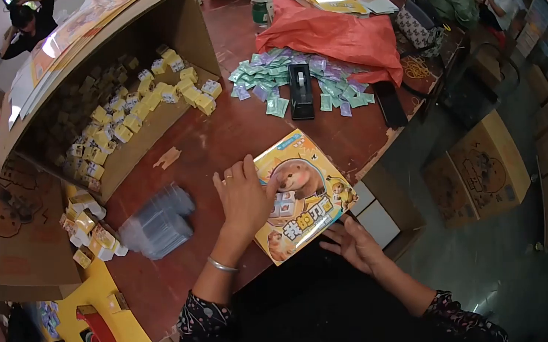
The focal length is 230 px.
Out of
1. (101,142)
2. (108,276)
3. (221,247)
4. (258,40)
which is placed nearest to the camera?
(221,247)

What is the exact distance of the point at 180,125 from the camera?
0.590 meters

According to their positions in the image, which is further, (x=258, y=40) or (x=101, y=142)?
(x=258, y=40)

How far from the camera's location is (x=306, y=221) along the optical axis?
40.5 centimetres

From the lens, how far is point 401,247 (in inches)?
27.68

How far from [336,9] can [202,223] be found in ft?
2.693

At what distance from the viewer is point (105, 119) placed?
0.554 meters

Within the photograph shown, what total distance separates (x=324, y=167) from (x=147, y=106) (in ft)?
1.722

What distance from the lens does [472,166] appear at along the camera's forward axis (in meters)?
0.713

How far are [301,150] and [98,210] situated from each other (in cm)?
53.9

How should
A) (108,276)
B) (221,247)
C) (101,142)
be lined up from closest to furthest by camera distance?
(221,247), (108,276), (101,142)

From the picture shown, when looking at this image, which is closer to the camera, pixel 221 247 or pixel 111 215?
pixel 221 247

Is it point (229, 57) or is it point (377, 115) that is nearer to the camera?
point (377, 115)

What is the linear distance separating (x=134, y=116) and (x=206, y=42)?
29.6cm

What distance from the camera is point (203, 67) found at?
62.0 cm

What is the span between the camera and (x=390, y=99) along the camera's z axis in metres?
0.589

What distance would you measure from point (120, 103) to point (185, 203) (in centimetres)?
41.2

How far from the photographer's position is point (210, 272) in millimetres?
348

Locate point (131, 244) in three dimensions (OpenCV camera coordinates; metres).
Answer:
(-0.337, 0.182, 0.444)

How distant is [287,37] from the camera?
0.617m

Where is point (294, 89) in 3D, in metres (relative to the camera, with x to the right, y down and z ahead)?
(0.054, -0.207, 0.551)

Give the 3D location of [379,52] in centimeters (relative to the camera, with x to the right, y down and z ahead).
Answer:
(29.9, -32.2, 51.5)

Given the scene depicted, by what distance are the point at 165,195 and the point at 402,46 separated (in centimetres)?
93.9
